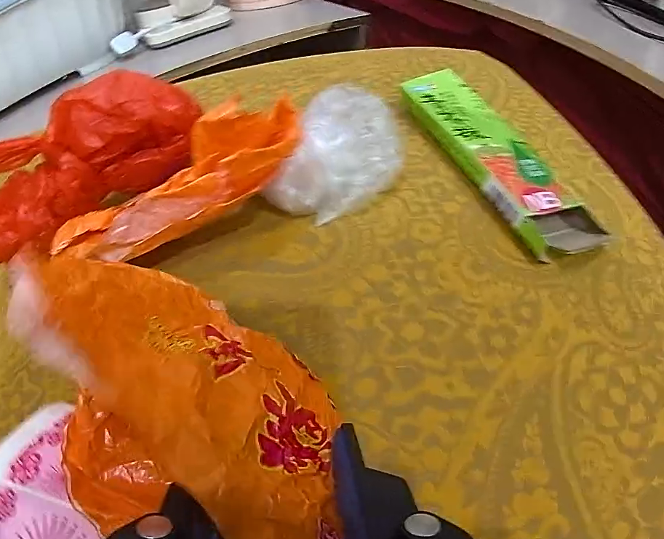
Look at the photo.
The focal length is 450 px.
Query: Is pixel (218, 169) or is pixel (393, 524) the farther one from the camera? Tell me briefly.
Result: Pixel (218, 169) is further.
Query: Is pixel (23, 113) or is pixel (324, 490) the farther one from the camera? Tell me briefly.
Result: Pixel (23, 113) is further.
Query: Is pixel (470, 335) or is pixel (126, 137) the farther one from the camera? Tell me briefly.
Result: Pixel (126, 137) is further.
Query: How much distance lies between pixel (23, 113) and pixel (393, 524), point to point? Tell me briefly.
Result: ~68.8 cm
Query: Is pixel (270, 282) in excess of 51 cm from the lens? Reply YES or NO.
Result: NO.
